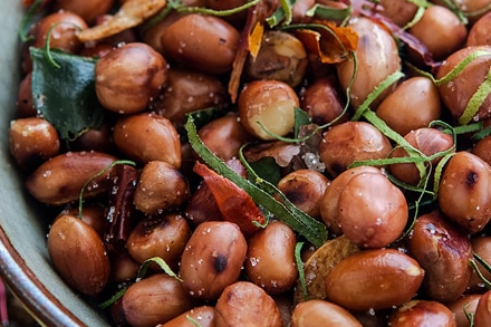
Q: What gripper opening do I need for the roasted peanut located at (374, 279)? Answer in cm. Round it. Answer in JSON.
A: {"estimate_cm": 1}
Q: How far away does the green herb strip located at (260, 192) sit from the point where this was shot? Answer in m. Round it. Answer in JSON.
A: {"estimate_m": 0.23}
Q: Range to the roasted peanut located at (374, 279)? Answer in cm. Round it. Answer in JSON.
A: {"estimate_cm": 21}
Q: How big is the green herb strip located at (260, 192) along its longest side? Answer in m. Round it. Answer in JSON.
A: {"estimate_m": 0.03}
